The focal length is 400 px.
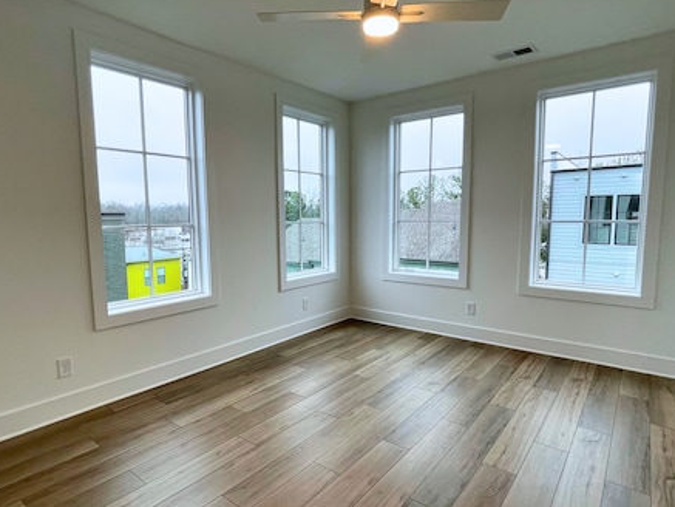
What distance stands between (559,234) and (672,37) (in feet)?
5.16

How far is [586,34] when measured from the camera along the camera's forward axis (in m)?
3.02

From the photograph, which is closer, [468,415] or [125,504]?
[125,504]

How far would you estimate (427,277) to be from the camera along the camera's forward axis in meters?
4.29

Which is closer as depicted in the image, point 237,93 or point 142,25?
point 142,25

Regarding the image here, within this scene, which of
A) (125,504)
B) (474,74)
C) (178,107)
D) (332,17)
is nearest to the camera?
(125,504)

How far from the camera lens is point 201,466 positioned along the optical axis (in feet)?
6.63

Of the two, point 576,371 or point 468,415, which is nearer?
point 468,415

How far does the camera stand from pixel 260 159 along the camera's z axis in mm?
3691

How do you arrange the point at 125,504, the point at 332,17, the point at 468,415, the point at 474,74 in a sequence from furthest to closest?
1. the point at 474,74
2. the point at 468,415
3. the point at 332,17
4. the point at 125,504

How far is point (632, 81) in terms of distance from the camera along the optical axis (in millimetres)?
3226

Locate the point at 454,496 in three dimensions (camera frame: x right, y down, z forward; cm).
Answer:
(53, 111, 183)

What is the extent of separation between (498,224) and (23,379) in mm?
3817

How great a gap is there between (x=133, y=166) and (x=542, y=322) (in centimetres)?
364

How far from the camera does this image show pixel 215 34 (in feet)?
9.52

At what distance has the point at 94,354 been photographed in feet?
8.62

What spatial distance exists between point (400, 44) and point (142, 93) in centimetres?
195

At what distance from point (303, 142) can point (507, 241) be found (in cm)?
227

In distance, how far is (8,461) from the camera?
2.04m

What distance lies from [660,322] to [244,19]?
3.77 metres

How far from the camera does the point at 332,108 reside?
4490 millimetres

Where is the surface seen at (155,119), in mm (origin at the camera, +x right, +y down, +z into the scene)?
(-1378, -1002, 3008)

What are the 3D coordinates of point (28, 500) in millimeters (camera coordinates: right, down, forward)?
(-1406, 1119, 1763)
